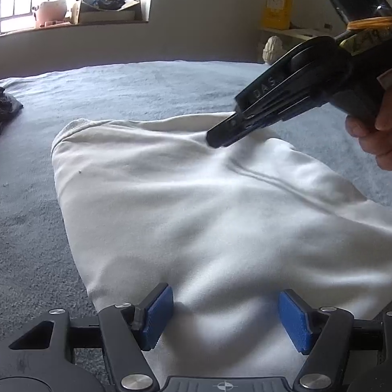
Relative to the camera, the white garment at (205,209) sits at a depth of 208mm.
The distance of the white garment at (205,209) from the grey bed cover at (4,241) is about 166mm.
The z-distance from the camera to point (20,192) is 266mm.
